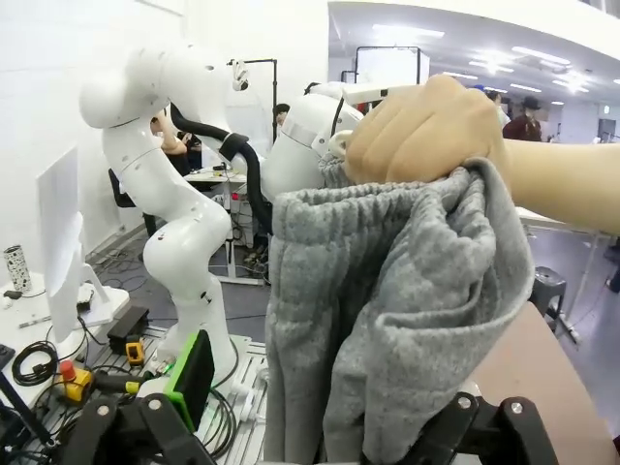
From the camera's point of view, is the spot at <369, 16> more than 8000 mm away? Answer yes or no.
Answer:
no
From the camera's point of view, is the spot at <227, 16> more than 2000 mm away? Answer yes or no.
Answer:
yes
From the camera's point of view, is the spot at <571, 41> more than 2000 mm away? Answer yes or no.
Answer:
yes
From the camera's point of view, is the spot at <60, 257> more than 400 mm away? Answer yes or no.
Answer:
yes
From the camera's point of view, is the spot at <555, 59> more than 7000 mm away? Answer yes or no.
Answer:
no
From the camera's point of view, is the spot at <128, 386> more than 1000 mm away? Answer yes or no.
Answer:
no
